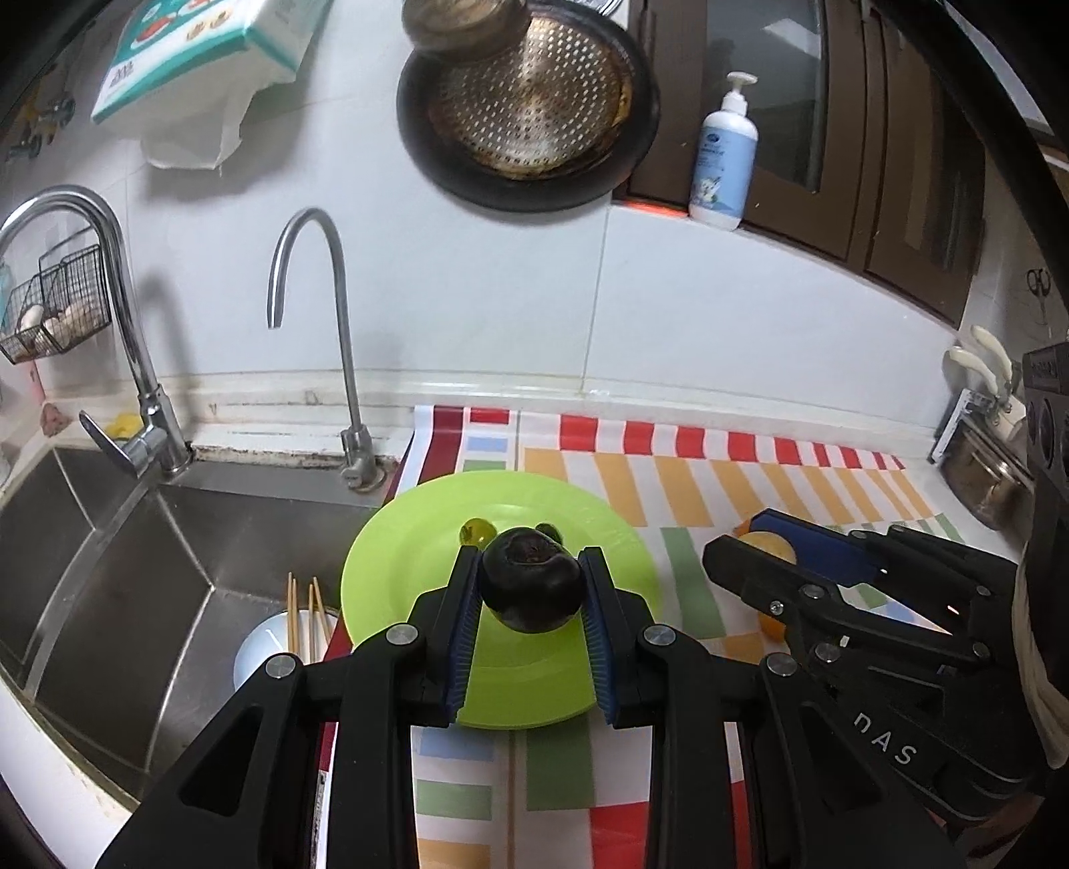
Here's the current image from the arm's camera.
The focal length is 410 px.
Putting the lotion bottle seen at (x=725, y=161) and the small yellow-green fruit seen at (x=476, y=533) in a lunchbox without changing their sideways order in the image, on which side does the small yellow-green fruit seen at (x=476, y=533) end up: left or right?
Left.

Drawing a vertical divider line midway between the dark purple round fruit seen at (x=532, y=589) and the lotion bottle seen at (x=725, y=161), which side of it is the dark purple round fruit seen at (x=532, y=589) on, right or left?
Left.

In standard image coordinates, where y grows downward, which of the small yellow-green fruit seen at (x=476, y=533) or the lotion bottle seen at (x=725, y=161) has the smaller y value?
The lotion bottle.

